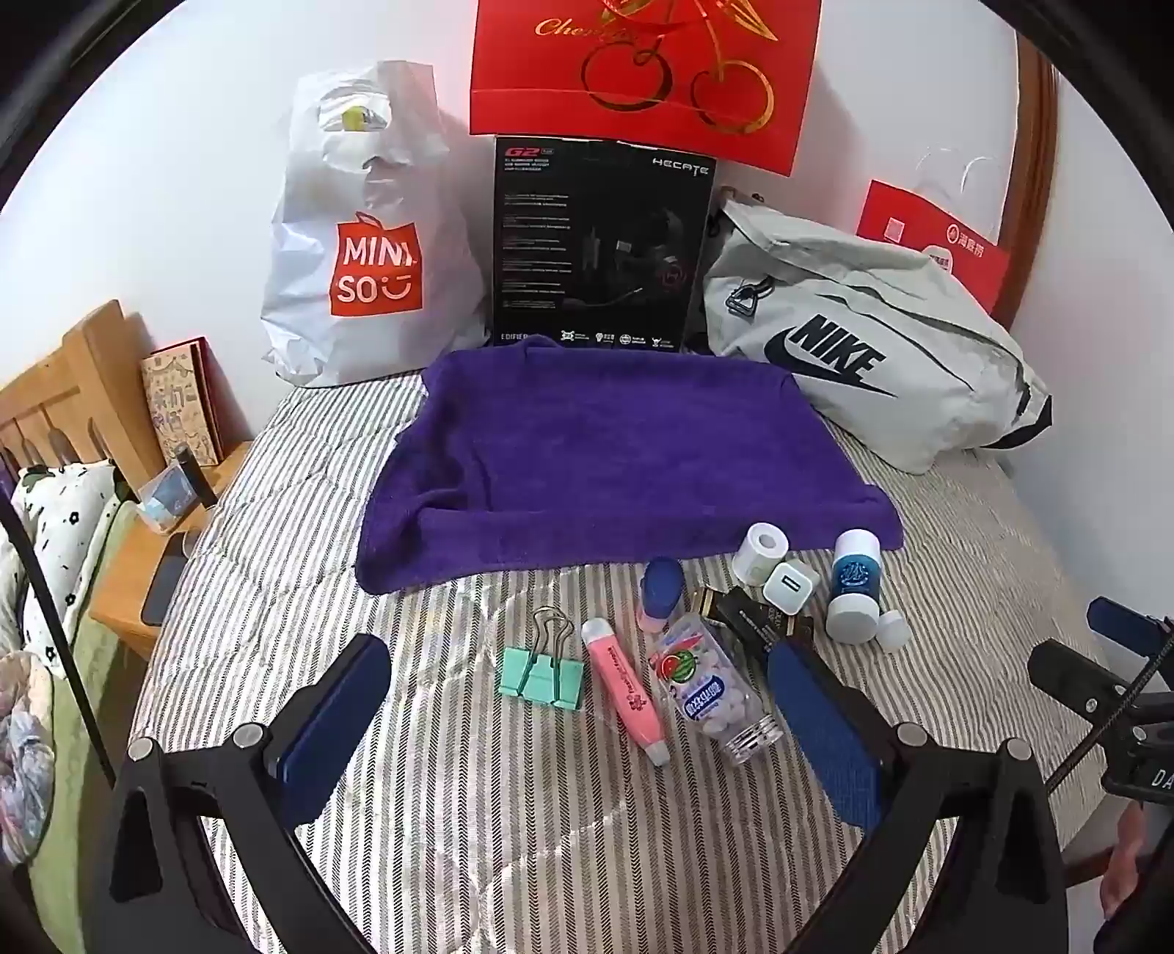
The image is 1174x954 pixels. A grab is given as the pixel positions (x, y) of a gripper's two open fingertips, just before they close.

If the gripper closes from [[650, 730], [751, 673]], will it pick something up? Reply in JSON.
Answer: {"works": true}

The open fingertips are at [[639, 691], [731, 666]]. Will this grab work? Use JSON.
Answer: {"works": true}

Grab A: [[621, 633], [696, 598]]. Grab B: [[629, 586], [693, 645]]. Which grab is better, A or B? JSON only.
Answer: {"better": "A", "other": "blocked"}

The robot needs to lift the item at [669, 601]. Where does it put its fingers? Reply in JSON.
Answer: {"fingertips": [[616, 602], [690, 607]]}

